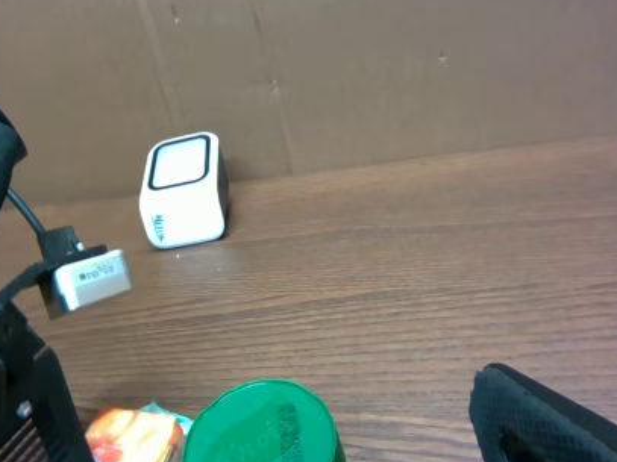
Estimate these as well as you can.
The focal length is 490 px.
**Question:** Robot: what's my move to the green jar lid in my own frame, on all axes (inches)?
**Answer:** 0.4 to the right, 3.9 down, 2.9 forward

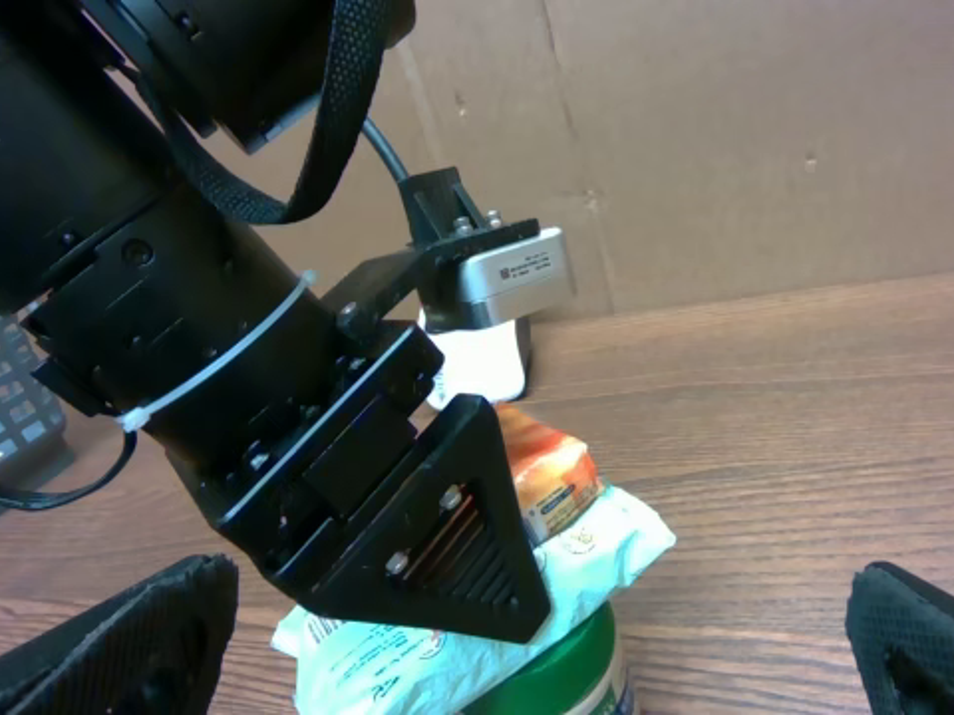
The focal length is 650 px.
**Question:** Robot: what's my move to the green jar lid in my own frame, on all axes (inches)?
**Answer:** 0.1 to the right, 4.2 down, 2.7 forward

